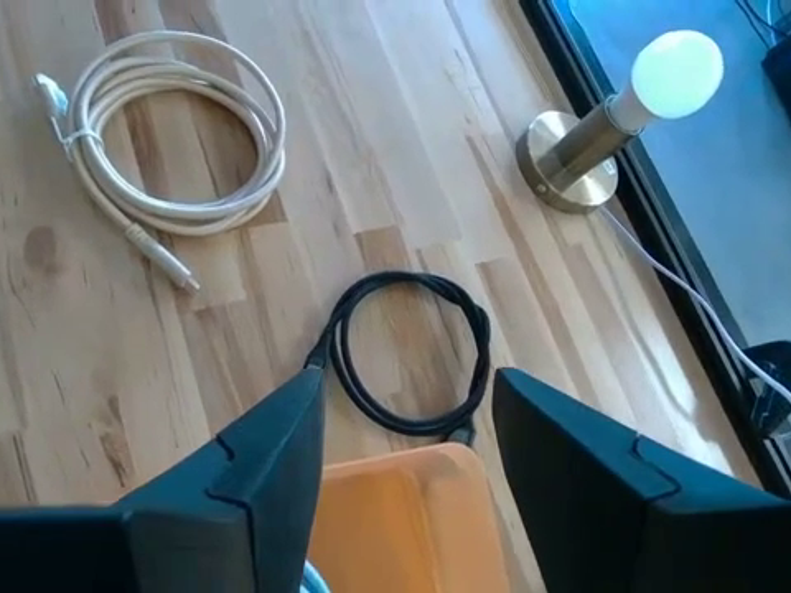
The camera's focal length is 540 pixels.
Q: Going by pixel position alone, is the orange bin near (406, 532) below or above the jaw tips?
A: below
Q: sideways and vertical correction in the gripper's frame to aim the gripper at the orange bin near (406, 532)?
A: right by 0.01 m, then down by 0.20 m
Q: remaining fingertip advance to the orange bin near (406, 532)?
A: 0.16 m
